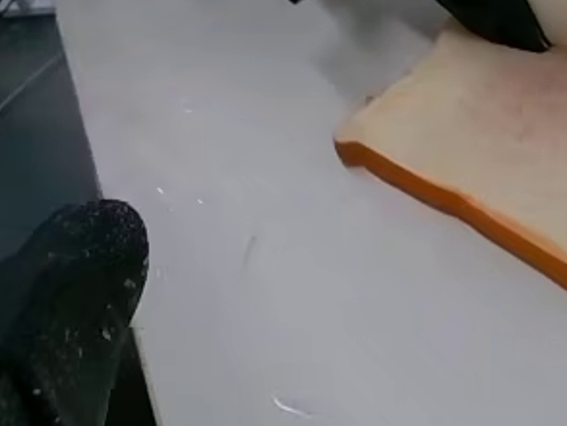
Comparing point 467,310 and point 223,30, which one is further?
point 223,30

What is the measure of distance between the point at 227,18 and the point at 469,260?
0.15 metres

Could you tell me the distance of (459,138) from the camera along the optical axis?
0.25 metres

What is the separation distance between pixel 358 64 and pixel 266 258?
0.09 m

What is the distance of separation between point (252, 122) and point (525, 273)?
4.45 inches

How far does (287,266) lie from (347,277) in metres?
0.02

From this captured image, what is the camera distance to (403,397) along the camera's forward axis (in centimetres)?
21.1

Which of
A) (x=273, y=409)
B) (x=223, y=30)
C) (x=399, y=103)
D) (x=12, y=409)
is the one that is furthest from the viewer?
(x=223, y=30)

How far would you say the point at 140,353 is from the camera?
0.24 metres

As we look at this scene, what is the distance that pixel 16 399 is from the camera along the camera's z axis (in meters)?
0.07

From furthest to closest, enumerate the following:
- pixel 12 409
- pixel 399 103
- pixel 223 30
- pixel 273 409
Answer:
pixel 223 30 → pixel 399 103 → pixel 273 409 → pixel 12 409

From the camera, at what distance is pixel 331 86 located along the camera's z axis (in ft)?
0.94

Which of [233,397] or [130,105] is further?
[130,105]

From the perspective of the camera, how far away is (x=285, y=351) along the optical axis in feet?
0.74

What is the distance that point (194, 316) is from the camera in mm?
239

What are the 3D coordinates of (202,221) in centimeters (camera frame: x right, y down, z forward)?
(-2.7, 0.3, 26.2)

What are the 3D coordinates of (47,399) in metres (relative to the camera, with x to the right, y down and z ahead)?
(-0.021, 0.017, 0.071)

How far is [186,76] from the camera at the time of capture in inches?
12.03

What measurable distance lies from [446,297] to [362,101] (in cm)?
8.5

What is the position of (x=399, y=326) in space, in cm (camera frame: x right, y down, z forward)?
(3.4, 3.3, 22.5)

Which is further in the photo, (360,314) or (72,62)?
(72,62)

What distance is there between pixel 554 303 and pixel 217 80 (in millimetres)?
153

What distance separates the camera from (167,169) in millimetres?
279
